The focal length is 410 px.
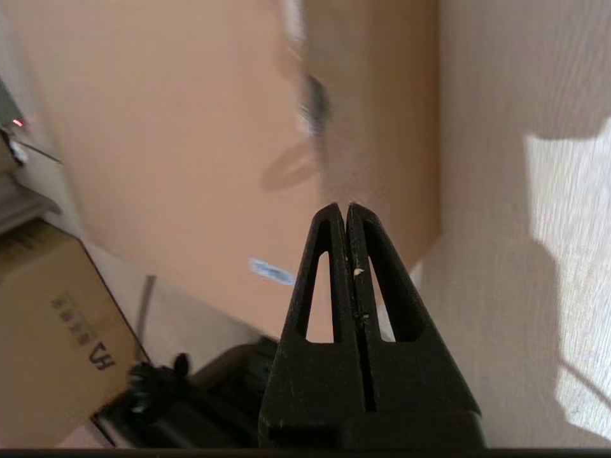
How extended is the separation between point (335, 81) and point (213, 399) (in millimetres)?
351

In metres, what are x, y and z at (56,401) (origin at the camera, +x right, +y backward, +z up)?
(-0.717, -1.181, -0.498)

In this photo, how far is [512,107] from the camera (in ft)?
0.87

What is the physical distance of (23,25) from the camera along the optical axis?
1.079ft

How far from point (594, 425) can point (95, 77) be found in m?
0.49

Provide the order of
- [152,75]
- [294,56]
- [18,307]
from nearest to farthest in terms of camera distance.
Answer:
[294,56]
[152,75]
[18,307]

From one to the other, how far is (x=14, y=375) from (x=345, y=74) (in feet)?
4.19

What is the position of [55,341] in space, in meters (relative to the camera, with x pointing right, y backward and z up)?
(-0.699, -1.145, -0.315)

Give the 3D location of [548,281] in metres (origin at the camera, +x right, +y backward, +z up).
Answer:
(0.184, -0.308, -0.040)

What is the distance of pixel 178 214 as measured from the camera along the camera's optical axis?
0.31 metres

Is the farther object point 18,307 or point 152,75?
point 18,307

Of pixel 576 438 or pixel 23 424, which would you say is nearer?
pixel 576 438

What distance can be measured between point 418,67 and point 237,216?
0.15 meters

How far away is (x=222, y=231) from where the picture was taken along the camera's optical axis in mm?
280

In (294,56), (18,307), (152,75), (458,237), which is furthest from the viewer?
(18,307)

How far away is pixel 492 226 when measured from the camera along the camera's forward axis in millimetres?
315

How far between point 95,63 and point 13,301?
1.02 metres

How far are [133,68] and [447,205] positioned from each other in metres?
0.25

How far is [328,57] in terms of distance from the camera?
0.630ft

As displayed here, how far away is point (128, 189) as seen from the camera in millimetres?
336

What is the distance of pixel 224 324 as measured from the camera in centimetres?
77.0

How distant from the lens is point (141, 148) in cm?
29.7

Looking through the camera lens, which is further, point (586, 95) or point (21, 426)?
point (21, 426)
